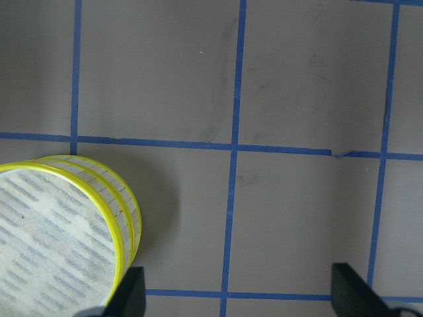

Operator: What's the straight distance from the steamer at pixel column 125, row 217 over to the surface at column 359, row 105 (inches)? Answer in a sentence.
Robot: In the real scene, the steamer at pixel column 125, row 217 and the surface at column 359, row 105 are separated by 15.1 inches, point to point.
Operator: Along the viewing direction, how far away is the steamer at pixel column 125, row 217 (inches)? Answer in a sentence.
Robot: From the lens, the steamer at pixel column 125, row 217 is about 15.7 inches away.
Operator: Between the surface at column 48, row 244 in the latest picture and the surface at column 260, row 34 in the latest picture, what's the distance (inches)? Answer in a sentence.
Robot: As the crow flies, the surface at column 48, row 244 in the latest picture to the surface at column 260, row 34 in the latest picture is 16.2 inches.
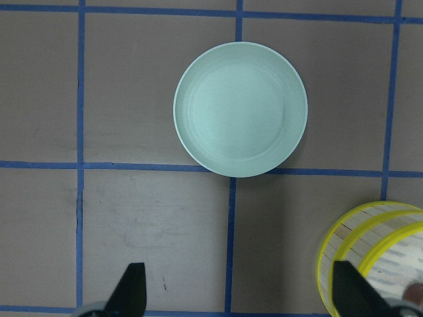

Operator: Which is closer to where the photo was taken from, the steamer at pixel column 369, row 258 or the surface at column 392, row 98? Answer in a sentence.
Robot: Of the two, the steamer at pixel column 369, row 258 and the surface at column 392, row 98, the one nearest the camera is the steamer at pixel column 369, row 258.
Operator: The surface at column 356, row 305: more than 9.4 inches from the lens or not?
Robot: no
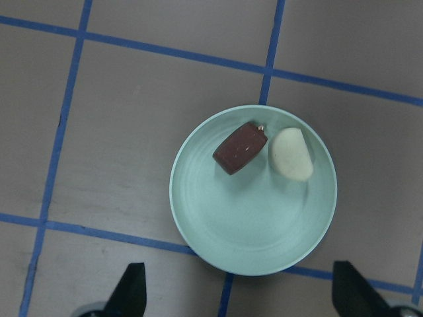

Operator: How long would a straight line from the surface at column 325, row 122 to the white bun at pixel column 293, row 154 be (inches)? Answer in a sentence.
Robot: Between the surface at column 325, row 122 and the white bun at pixel column 293, row 154, the distance is 3.1 inches.
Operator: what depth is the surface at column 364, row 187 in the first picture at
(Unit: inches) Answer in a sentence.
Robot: The picture puts the surface at column 364, row 187 in the first picture at a depth of 19.1 inches.
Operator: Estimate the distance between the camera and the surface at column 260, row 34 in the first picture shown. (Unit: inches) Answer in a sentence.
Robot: The picture puts the surface at column 260, row 34 in the first picture shown at a depth of 18.1 inches.
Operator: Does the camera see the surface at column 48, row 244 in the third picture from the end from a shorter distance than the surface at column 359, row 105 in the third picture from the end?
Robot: yes
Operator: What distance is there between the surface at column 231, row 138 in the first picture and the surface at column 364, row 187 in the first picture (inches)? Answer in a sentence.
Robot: The distance from the surface at column 231, row 138 in the first picture to the surface at column 364, row 187 in the first picture is 8.9 inches.
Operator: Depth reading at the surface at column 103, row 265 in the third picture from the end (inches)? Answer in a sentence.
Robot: Measured from the camera, the surface at column 103, row 265 in the third picture from the end is 15.3 inches away.
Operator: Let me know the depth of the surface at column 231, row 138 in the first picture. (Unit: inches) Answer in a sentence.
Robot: Relative to the camera, the surface at column 231, row 138 in the first picture sits at a depth of 18.5 inches.
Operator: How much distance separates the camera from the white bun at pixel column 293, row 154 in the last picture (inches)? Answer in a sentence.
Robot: The distance between the lens and the white bun at pixel column 293, row 154 in the last picture is 13.8 inches.
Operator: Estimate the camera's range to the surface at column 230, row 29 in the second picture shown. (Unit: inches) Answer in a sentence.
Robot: Relative to the camera, the surface at column 230, row 29 in the second picture shown sits at a depth of 18.6 inches.
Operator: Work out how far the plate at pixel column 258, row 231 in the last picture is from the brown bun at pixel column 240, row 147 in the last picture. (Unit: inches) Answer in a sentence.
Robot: The vector from the plate at pixel column 258, row 231 in the last picture to the brown bun at pixel column 240, row 147 in the last picture has a length of 4.5 inches.
